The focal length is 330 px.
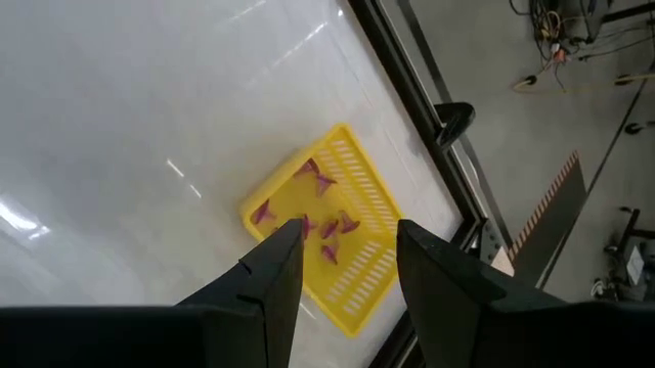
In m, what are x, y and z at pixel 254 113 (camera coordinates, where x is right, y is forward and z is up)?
(-0.060, 0.282, 0.058)

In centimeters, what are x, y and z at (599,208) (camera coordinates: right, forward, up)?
(258.2, 311.4, -24.5)

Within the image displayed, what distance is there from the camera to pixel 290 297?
8.0 centimetres

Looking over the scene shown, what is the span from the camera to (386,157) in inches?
14.75

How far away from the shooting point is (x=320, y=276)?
32.6 cm

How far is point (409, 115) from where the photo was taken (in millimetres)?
389

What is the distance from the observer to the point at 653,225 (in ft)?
12.318

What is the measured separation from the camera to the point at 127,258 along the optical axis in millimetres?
235

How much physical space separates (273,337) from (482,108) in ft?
7.034

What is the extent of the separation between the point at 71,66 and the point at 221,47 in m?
0.101

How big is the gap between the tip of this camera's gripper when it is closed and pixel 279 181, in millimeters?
136

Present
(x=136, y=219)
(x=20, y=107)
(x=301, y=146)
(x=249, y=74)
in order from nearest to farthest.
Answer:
(x=20, y=107)
(x=136, y=219)
(x=249, y=74)
(x=301, y=146)

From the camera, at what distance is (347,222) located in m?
0.339

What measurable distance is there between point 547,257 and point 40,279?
3060mm

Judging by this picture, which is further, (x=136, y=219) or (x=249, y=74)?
(x=249, y=74)

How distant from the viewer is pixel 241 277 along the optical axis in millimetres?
68

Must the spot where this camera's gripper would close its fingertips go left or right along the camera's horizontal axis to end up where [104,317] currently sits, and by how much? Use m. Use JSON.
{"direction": "left", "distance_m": 0.033}

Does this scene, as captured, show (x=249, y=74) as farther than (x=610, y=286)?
No

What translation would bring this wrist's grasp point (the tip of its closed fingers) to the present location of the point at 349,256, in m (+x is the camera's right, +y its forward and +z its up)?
(0.014, 0.234, -0.057)

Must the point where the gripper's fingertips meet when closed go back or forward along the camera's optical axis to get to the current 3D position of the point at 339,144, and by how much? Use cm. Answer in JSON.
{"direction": "forward", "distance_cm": 17.4}

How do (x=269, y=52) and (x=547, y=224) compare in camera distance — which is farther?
(x=547, y=224)

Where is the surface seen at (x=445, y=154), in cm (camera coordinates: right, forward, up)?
(14.5, 40.3, 3.3)

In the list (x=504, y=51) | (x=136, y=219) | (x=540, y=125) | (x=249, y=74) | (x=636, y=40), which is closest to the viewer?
(x=136, y=219)

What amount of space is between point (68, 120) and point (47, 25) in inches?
2.26

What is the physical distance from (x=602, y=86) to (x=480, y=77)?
6.328 feet

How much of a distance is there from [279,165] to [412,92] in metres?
0.178

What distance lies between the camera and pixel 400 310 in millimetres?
402
